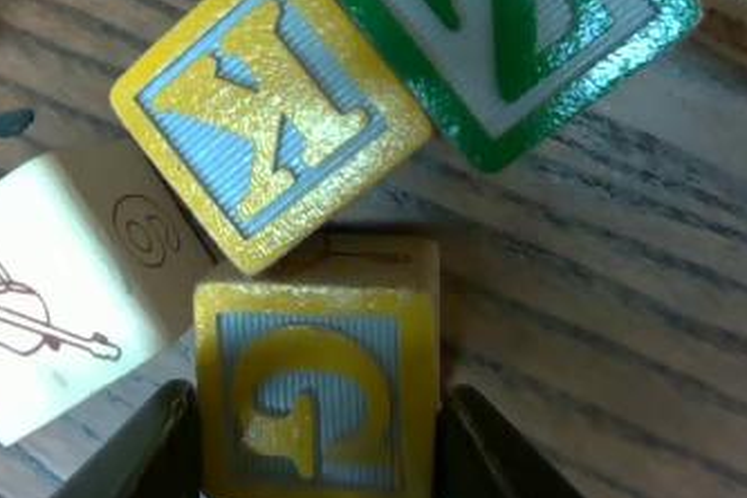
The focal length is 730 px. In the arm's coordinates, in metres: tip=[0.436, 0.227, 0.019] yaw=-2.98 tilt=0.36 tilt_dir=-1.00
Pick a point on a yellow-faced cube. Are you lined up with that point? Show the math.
Yellow-faced cube: pixel (319, 328)
Going straight down, the gripper lands at: (314, 423)
Gap right in the picture ≈ 0.001 m
Gap up in the picture ≈ 0.015 m
Picture right, in the arm's axes = (cos(yaw), sin(yaw)) = (cos(-2.98), sin(-2.98)) = (-0.987, -0.161)
Picture up, in the arm's axes = (-sin(yaw), cos(yaw)) = (0.161, -0.987)
Move = gap right * picture right + gap up * picture up = 0.001 * (-0.987, -0.161) + 0.015 * (0.161, -0.987) = (0.001, -0.015) m
Target = tip + move = (0.436, 0.227) + (0.001, -0.015) = (0.437, 0.212) m
Length of the move = sqrt(0.001^2 + (-0.015)^2) = 0.015 m
Lined up (within 0.02 m)? 0.015 < 0.02, so yes
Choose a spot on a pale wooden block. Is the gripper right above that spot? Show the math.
Pale wooden block: pixel (45, 281)
Going straight down, the gripper lands at: (314, 423)
Gap right in the picture ≈ -0.036 m
Gap up in the picture ≈ 0.018 m
Picture right, in the arm's axes = (cos(yaw), sin(yaw)) = (cos(-2.98), sin(-2.98)) = (-0.987, -0.161)
Picture up, in the arm's axes = (-sin(yaw), cos(yaw)) = (0.161, -0.987)
Move = gap right * picture right + gap up * picture up = -0.036 * (-0.987, -0.161) + 0.018 * (0.161, -0.987) = (0.038, -0.012) m
Target = tip + move = (0.436, 0.227) + (0.038, -0.012) = (0.474, 0.215) m
Length of the move = sqrt(0.038^2 + (-0.012)^2) = 0.040 m
Lined up (within 0.02 m)? 0.040 >= 0.02, so no
